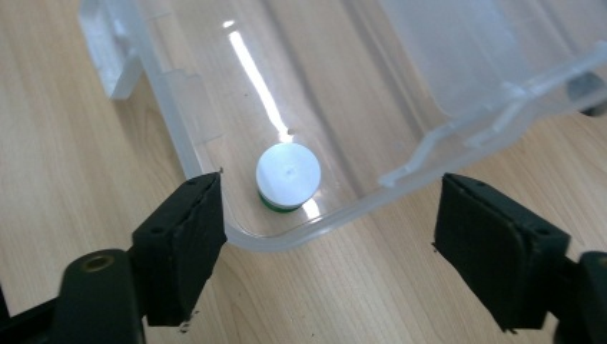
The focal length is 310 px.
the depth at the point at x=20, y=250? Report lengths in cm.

roughly 21.5 cm

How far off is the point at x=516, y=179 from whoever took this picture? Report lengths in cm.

roughly 27.3 cm

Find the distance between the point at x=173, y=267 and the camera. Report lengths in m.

roughly 0.066 m

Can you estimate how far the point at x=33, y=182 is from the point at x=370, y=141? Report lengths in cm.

roughly 25.9 cm

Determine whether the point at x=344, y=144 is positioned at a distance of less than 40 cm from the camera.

yes

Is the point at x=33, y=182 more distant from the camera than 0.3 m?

no

